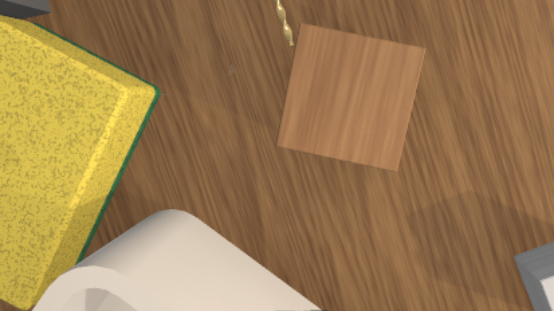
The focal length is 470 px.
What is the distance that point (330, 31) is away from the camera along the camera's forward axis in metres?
0.166

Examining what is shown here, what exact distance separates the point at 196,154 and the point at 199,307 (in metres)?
0.080

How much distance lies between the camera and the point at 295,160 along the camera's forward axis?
0.221 meters

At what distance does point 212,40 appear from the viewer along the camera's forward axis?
0.715 ft

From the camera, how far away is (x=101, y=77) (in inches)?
7.45

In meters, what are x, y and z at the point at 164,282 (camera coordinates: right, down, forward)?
(-0.039, 0.044, 0.168)

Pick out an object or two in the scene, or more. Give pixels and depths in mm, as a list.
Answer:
- sponge (19,158): 197 mm
- block (349,97): 168 mm

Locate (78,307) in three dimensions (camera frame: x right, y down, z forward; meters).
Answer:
(-0.077, 0.059, 0.191)

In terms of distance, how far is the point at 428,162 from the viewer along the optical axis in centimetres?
21.3

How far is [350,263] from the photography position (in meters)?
0.224

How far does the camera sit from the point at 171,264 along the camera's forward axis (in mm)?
181

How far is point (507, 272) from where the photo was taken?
0.215 meters
